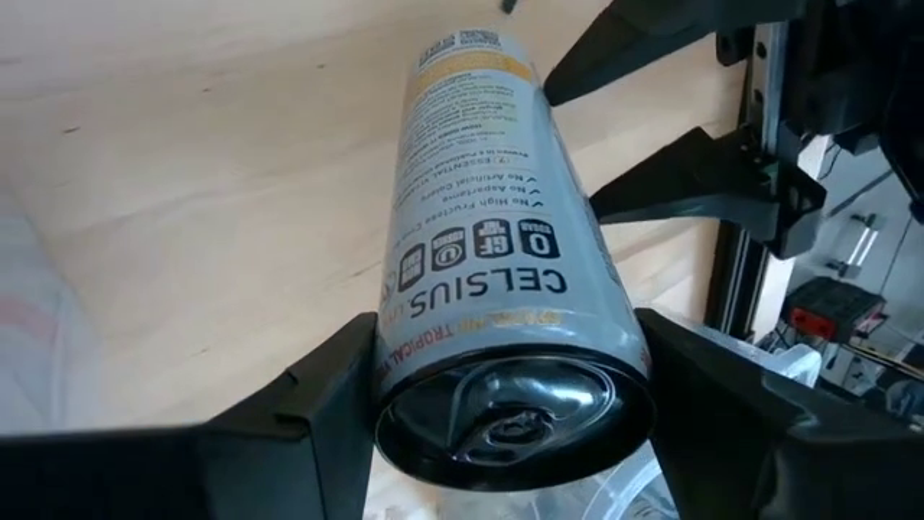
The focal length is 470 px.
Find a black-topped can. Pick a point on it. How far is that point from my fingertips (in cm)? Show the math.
Where the fingertips would meet: at (504, 338), depth ~ 10.9 cm
Black-topped can: at (514, 402), depth ~ 8.6 cm
Forward = object depth - fingertip depth = 8.6 - 10.9 = -2.3 cm
Right of the fingertips ~ 0.0 cm
Down from the fingertips ~ 0.8 cm
Distance = sqrt(forward**2 + right**2 + down**2) = sqrt((-2.3)**2 + 0.0**2 + 0.8**2) = 2.4 cm
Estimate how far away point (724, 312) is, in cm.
50.0
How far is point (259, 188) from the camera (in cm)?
20.6
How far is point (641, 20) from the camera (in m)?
0.144
